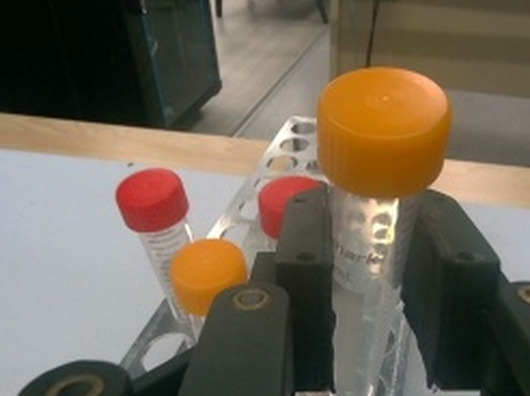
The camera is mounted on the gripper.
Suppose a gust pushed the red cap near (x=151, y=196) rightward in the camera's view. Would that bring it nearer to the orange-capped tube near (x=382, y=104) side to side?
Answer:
yes
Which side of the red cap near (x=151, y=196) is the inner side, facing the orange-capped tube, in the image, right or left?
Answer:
right
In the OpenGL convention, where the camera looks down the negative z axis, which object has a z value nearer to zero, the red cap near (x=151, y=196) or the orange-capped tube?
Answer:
the orange-capped tube
